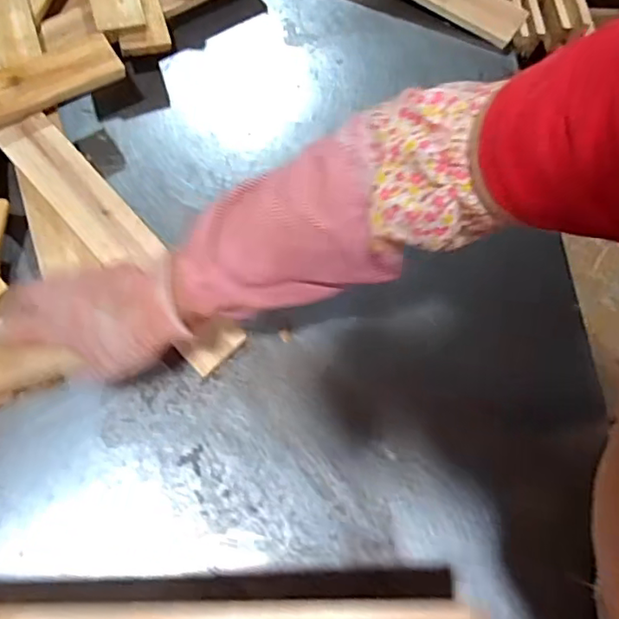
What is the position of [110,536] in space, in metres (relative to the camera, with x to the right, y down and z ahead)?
(-0.179, 0.198, 0.518)

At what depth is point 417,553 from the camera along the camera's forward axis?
1.786 ft

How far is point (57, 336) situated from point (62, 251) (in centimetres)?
13.8

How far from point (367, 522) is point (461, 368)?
0.555 feet

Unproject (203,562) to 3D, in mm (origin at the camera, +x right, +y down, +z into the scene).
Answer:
(-96, 216, 523)

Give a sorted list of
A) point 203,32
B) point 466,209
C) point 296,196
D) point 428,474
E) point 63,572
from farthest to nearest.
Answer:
point 203,32, point 428,474, point 63,572, point 296,196, point 466,209

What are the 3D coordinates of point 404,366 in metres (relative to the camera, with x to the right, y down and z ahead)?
(0.089, 0.052, 0.595)

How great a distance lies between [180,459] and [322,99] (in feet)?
1.491

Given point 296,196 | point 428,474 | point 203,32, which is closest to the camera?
point 296,196

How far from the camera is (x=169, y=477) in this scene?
0.537 m

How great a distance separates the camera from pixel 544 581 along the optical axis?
559 mm

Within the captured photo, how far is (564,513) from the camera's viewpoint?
0.584m

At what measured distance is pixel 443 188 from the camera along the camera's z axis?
12.86 inches

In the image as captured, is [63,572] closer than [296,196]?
No

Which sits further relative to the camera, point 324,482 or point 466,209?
point 324,482

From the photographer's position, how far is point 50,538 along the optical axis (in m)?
0.508

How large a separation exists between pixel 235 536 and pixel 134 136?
444 millimetres

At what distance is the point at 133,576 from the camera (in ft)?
1.691

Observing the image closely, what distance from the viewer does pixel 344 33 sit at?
2.421 ft

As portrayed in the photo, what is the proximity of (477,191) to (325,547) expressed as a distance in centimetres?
35.0

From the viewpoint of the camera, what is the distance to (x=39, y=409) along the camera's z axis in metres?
0.526

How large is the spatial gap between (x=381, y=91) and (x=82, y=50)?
371mm

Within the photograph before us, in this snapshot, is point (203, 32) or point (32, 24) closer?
point (32, 24)
